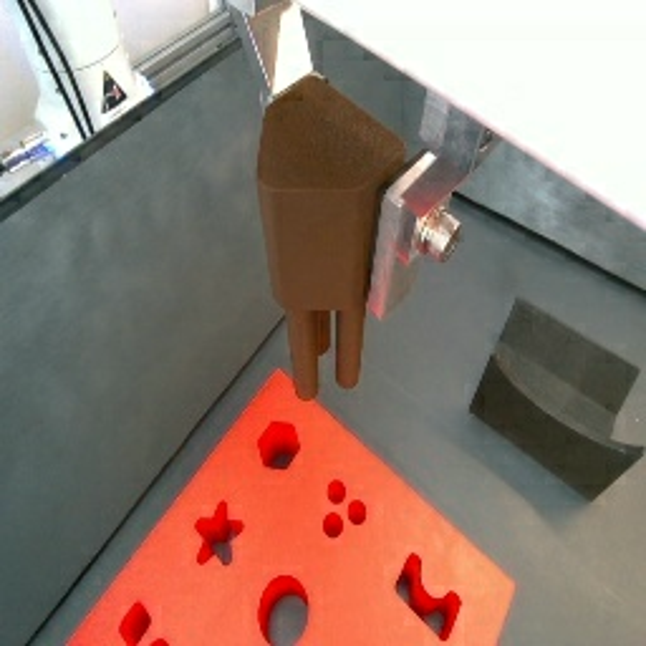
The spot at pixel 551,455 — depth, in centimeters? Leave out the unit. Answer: 35.4
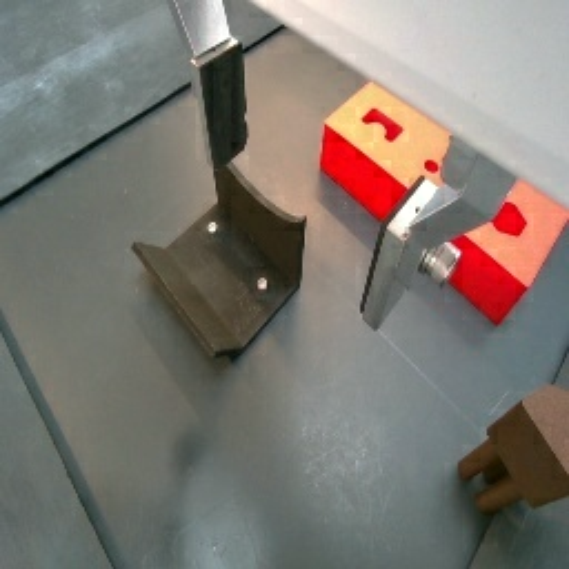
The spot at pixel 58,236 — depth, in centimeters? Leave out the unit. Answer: 36.8
